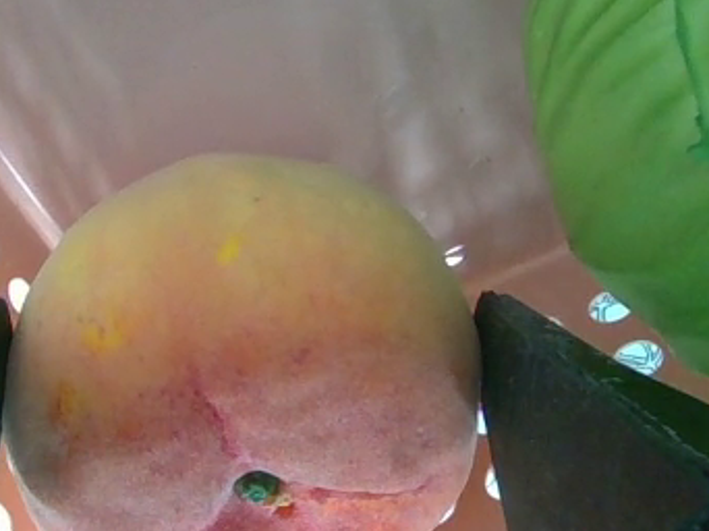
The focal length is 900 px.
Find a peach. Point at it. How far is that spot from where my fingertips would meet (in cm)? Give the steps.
Where the fingertips would meet: at (242, 315), depth: about 14.9 cm
Peach: at (247, 370), depth: about 12.0 cm
Ahead = object depth - fingertip depth = 12.0 - 14.9 = -2.9 cm
Right of the fingertips: about 0.1 cm
Down from the fingertips: about 0.4 cm
Total distance = sqrt(ahead^2 + right^2 + down^2) = sqrt((-2.9)^2 + 0.1^2 + 0.4^2) = 2.9 cm
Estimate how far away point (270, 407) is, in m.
0.120
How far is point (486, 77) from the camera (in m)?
0.179
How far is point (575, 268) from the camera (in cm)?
18.9
